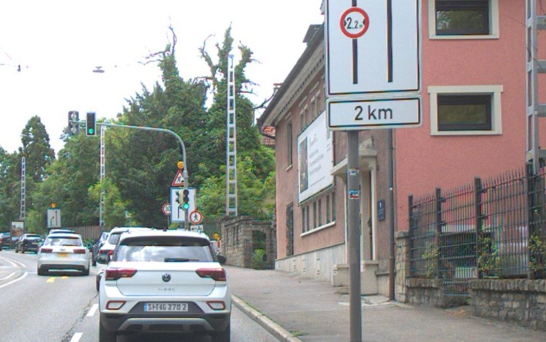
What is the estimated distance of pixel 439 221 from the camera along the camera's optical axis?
1802cm

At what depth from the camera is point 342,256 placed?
26.1 m

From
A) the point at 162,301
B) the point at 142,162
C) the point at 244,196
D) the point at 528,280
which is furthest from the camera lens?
the point at 142,162

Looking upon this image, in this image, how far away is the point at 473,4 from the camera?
21.3 metres

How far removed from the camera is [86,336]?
1478 cm

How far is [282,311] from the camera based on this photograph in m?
18.2

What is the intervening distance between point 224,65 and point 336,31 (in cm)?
4326

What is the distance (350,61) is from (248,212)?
36.6 meters

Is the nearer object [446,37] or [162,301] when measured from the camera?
[162,301]

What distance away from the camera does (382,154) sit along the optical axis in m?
22.0

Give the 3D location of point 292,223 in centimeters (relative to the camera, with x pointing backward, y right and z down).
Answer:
(-3546, 69, 179)

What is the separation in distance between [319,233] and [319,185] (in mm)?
1378

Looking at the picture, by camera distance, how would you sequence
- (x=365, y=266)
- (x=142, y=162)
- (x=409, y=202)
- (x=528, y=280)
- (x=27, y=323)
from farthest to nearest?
(x=142, y=162) > (x=365, y=266) > (x=409, y=202) > (x=27, y=323) > (x=528, y=280)

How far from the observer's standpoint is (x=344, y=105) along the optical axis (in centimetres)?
1571

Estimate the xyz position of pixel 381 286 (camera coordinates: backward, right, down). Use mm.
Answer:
(-21986, 2380, 2405)

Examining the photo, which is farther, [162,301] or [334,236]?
[334,236]

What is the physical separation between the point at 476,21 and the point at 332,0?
10.7 metres

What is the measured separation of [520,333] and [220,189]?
36713mm

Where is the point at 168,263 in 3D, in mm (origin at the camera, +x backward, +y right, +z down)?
(-12343, -1296, 1097)

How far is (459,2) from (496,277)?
7721mm

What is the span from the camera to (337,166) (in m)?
25.0

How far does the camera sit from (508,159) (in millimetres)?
20763

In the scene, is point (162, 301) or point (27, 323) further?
point (27, 323)
